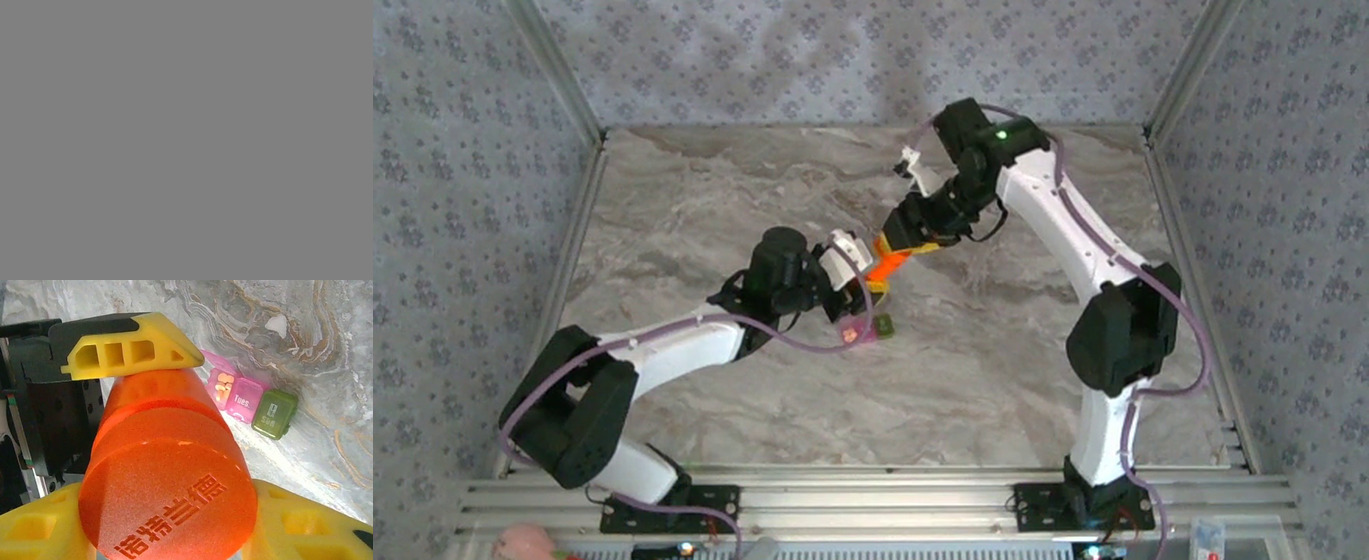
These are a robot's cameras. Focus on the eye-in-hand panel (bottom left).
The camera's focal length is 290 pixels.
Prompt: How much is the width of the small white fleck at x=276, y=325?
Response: approx. 0.7 inches

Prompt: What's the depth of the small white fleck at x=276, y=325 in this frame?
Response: approx. 10.3 inches

